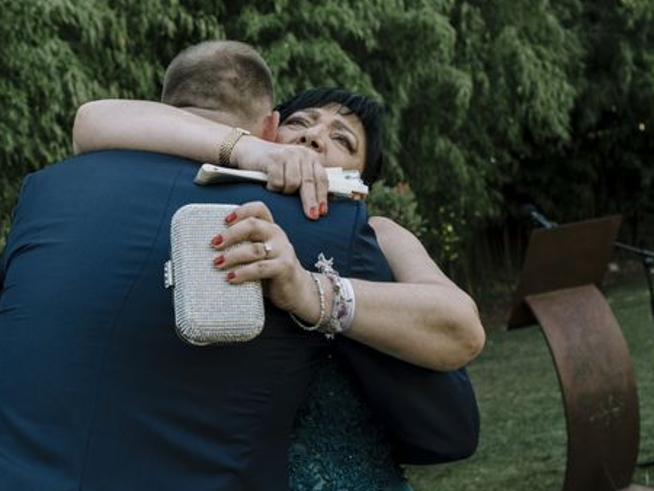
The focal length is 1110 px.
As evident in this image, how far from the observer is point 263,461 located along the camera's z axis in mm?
1755

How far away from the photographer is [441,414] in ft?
6.43

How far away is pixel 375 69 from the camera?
13.5 metres

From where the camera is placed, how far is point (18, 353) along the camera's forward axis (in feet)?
5.67

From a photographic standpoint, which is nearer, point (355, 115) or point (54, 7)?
point (355, 115)

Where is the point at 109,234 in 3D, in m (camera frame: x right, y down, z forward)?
(-0.34, -0.02, 1.72)

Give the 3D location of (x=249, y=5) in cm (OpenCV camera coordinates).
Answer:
(-81, -249, 1154)

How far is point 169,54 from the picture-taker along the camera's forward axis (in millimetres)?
10917

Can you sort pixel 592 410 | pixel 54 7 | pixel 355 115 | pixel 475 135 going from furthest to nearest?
1. pixel 475 135
2. pixel 54 7
3. pixel 592 410
4. pixel 355 115

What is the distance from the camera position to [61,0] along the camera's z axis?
7.52m

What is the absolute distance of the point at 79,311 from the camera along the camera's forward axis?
5.54ft

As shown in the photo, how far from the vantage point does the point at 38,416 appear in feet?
5.48

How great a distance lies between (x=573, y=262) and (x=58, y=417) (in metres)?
4.86

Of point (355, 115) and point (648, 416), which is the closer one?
point (355, 115)

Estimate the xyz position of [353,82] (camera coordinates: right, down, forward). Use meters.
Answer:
(0.28, -1.69, 11.57)

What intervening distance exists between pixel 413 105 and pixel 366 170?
11916 mm

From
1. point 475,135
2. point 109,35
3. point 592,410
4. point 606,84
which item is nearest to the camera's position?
point 592,410

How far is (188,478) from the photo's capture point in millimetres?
1657

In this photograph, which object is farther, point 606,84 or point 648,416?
point 606,84

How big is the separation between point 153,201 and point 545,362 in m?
10.7

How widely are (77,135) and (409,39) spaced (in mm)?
11678

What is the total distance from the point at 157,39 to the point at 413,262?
30.0ft

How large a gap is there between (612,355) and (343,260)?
470cm
